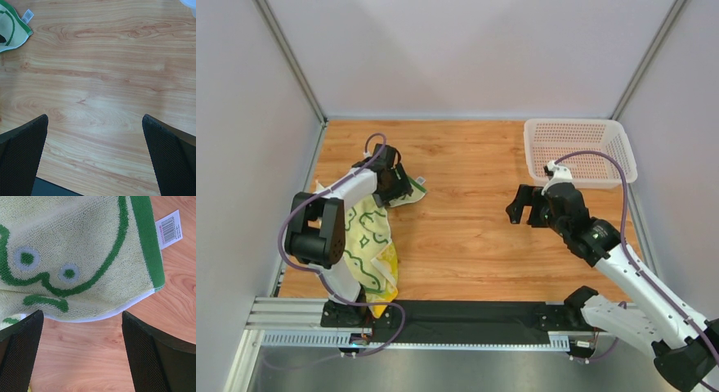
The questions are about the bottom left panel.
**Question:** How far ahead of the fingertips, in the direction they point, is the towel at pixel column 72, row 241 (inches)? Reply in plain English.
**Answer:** The along-axis distance from the fingertips to the towel at pixel column 72, row 241 works out to 1.7 in.

